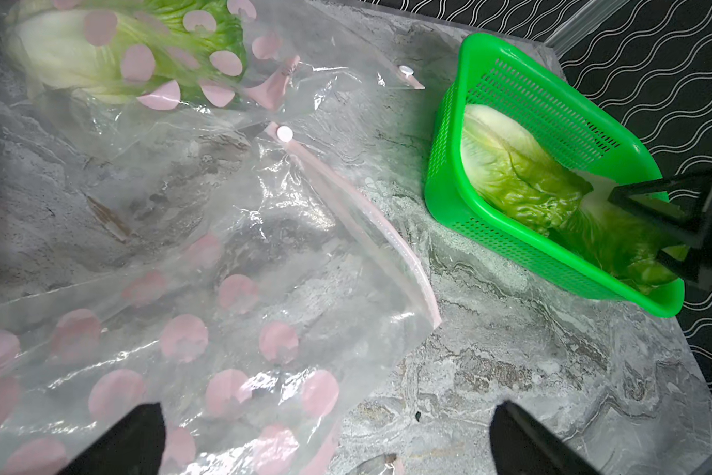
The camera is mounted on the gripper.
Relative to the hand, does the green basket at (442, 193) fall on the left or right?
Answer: right
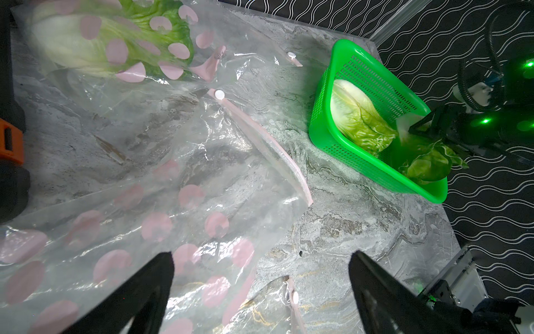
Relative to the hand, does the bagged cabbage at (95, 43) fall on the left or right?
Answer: left
